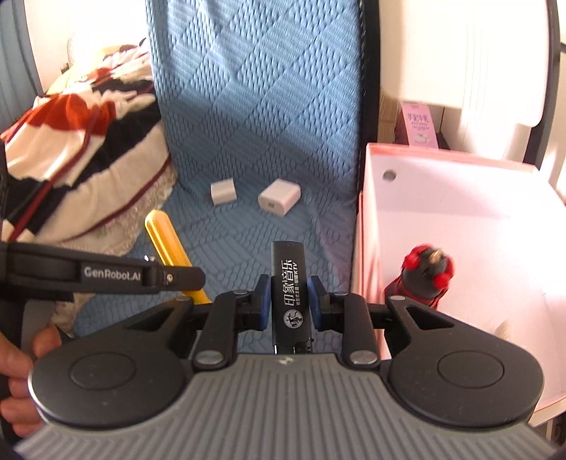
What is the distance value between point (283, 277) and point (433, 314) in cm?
7.5

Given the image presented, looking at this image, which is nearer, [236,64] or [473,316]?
[473,316]

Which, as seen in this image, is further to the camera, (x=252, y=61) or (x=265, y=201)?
(x=265, y=201)

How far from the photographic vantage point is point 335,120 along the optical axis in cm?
33.9

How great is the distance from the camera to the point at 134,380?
4.2 centimetres

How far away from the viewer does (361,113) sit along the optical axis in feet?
1.047

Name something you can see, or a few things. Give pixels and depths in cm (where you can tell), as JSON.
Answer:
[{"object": "black lighter", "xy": [290, 294], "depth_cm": 12.3}, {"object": "pink box", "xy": [361, 248]}, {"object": "red toy", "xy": [422, 280]}, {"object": "blue mattress", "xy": [254, 106], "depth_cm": 36.2}]

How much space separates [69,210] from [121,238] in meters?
0.103

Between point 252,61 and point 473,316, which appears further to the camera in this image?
point 252,61

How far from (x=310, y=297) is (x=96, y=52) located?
174.2 centimetres

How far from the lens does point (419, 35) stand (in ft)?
0.776

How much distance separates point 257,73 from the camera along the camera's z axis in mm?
327

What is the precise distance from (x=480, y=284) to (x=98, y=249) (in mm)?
539

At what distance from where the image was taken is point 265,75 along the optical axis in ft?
1.069

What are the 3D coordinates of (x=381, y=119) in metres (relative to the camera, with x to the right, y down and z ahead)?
(0.133, -0.144, 0.334)

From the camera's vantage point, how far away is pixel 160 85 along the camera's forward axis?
1.175 ft

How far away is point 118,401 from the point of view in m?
0.035

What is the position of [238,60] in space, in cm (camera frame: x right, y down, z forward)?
(-7.1, -23.0, 32.0)
